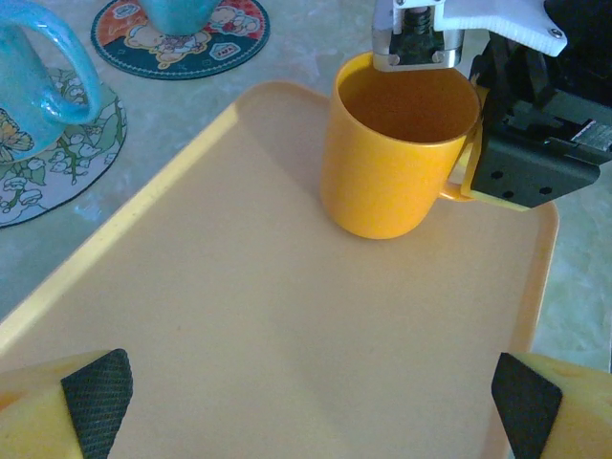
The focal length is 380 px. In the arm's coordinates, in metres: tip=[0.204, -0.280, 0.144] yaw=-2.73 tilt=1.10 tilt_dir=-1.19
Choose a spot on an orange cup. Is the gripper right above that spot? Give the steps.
Orange cup: at (392, 172)
Going straight down, the gripper lands at: (299, 416)
Error right in the picture ≈ 0.044 m
Error up in the picture ≈ 0.105 m
Picture right, in the arm's axes = (cos(yaw), sin(yaw)) = (cos(-2.73), sin(-2.73)) = (-0.916, -0.400)
Picture up, in the arm's axes = (-sin(yaw), cos(yaw)) = (0.400, -0.916)
Move = error right × picture right + error up × picture up = 0.044 × (-0.916, -0.400) + 0.105 × (0.400, -0.916) = (0.002, -0.114) m
Goal = tip + move = (0.204, -0.280) + (0.002, -0.114) = (0.206, -0.394) m
Length of the move = √(0.002² + (-0.114)²) = 0.114 m
Lined up (within 0.02 m)? 0.114 ≥ 0.02, so no
